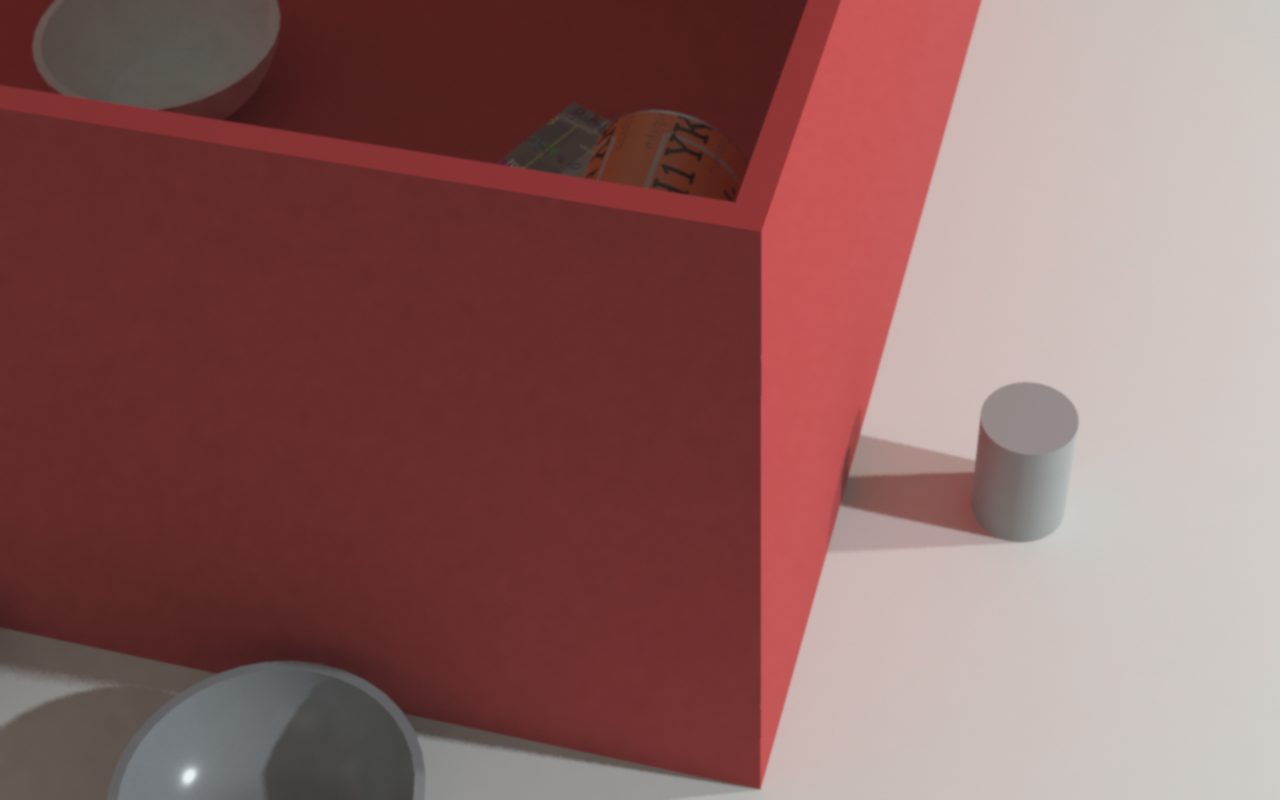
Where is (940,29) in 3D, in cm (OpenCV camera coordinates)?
(10.0, -12.4, 76.7)

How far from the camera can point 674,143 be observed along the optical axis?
2.368 feet

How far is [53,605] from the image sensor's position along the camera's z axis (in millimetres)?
688

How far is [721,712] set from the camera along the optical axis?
63.3 centimetres

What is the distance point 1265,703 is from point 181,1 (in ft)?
1.57

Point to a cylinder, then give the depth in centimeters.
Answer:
(1023, 461), 68.5 centimeters

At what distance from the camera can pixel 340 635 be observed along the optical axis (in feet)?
2.15

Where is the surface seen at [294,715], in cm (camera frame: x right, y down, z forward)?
(-10.0, 9.1, 66.3)

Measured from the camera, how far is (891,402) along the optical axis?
75.4 centimetres

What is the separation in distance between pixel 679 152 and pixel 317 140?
0.720ft

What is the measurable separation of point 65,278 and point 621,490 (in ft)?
0.48

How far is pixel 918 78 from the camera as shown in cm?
73.0

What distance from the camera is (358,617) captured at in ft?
2.12

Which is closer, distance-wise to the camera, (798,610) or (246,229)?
(246,229)

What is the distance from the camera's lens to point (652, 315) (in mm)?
522

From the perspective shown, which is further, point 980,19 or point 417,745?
point 980,19

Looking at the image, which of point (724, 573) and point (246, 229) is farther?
point (724, 573)

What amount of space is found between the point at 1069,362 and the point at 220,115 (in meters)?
0.32
